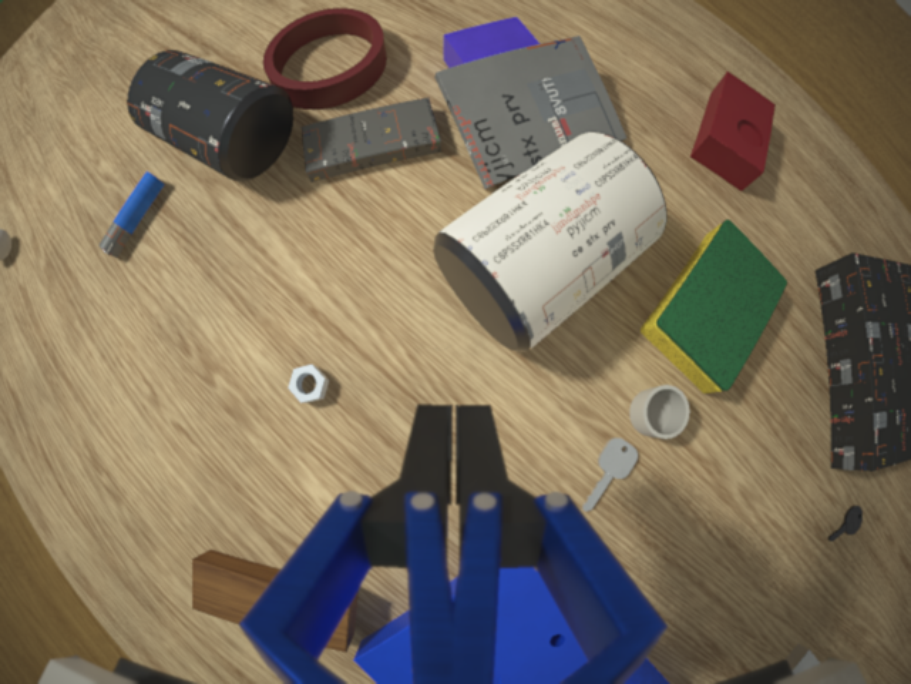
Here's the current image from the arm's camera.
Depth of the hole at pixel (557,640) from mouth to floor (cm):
1.3
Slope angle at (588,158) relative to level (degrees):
24
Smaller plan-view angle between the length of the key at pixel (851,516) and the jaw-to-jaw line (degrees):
7
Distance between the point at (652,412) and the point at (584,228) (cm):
12.4
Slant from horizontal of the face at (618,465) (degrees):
0
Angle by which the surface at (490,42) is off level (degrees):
0
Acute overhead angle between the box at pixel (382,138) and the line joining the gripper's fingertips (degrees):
14
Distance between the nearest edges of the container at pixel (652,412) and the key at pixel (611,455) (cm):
0.9
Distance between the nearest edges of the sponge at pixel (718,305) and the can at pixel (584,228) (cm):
3.0
